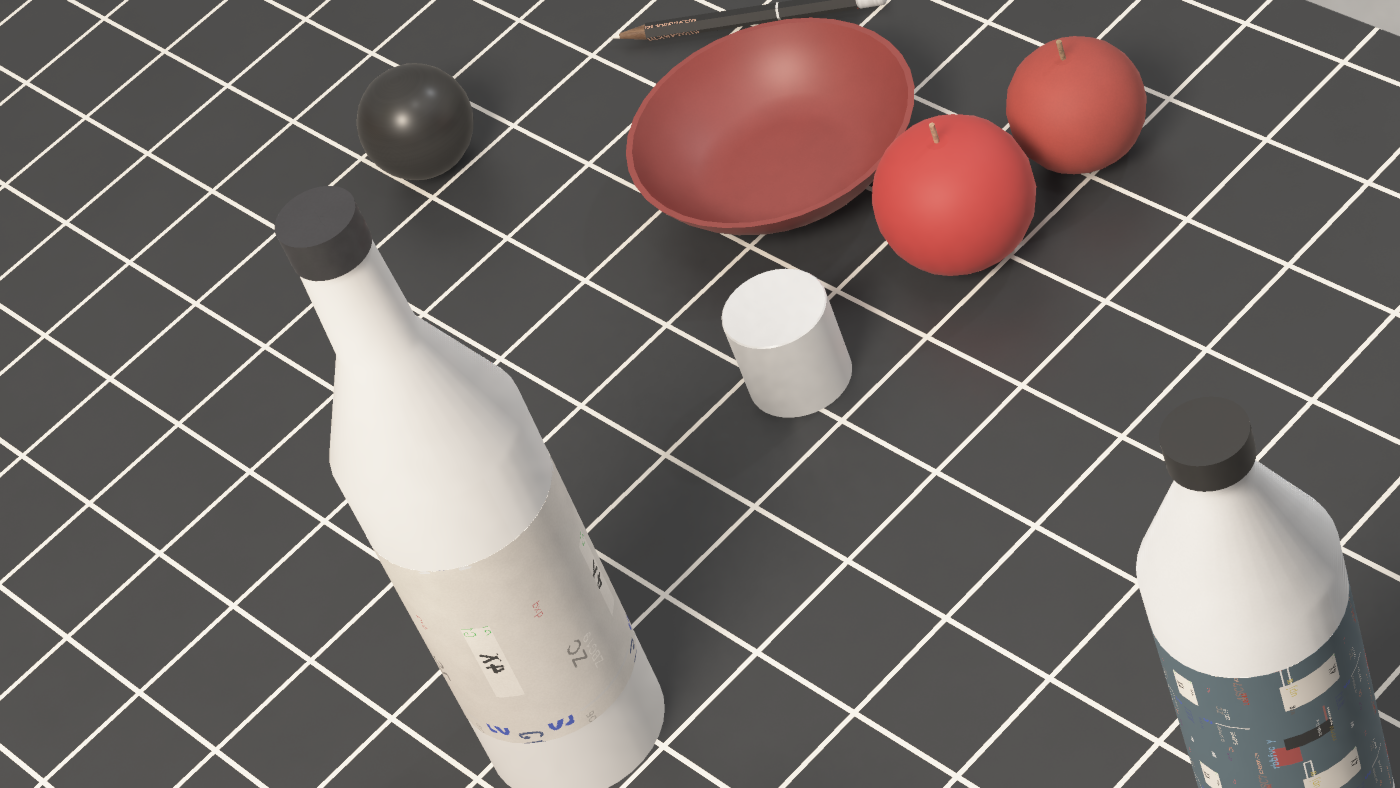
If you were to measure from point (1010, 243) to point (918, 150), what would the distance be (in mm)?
58

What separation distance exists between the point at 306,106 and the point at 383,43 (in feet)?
0.176

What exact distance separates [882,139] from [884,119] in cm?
1.2

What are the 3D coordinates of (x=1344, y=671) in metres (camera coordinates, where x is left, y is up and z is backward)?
(-0.222, -0.096, -1.136)

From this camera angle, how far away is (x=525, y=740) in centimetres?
130.6

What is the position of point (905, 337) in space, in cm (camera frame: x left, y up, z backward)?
(-9.1, 2.5, -145.5)

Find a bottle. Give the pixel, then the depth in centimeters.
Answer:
(1255, 617), 109.9 centimeters

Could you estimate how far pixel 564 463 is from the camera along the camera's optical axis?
4.798 ft

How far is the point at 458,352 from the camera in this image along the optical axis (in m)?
1.206

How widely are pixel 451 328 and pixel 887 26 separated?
260mm

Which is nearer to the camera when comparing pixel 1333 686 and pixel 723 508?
pixel 1333 686

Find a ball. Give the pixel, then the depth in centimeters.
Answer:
(415, 121), 157.8 centimeters

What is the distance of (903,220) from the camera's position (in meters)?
1.435

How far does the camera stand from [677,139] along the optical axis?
5.124ft

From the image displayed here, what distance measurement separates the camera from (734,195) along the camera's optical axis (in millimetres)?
1543

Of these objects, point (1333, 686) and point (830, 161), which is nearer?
point (1333, 686)

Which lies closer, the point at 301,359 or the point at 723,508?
the point at 723,508

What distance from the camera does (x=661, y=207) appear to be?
1.506m

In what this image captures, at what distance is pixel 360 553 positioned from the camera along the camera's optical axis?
146.1 cm
